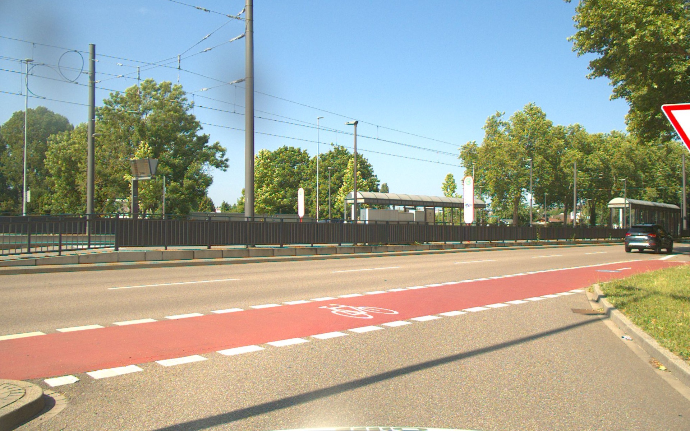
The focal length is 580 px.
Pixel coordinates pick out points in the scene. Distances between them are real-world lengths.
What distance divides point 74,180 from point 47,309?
64.4m

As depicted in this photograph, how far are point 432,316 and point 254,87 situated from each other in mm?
12279

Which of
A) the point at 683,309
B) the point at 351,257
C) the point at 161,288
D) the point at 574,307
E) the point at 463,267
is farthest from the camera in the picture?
the point at 351,257

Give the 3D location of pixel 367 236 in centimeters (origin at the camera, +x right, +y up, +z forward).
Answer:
(65, -90, 2270)

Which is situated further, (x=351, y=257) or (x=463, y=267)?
(x=351, y=257)

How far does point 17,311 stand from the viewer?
8777 millimetres

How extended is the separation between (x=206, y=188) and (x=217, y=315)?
58.4 meters

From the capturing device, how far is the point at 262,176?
58136 mm

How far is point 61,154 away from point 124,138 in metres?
9.86

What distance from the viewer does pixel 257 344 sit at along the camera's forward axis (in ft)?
22.5

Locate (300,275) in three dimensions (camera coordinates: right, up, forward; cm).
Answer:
(-128, -157, 1505)

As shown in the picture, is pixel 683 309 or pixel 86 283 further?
pixel 86 283

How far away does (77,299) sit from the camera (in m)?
9.93

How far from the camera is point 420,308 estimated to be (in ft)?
32.5

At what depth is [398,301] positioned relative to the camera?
1066 centimetres

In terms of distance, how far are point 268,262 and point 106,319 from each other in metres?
9.95

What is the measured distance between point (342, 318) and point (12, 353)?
14.2ft

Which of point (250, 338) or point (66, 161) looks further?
point (66, 161)

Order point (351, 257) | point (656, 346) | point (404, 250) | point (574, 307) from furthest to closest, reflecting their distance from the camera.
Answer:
point (404, 250) → point (351, 257) → point (574, 307) → point (656, 346)

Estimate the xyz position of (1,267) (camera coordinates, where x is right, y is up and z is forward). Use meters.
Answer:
(-7.84, -1.20, 13.03)

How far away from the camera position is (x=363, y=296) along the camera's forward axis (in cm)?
1137

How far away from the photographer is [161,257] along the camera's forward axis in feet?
52.4

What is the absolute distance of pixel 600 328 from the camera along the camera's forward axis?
8.42 meters
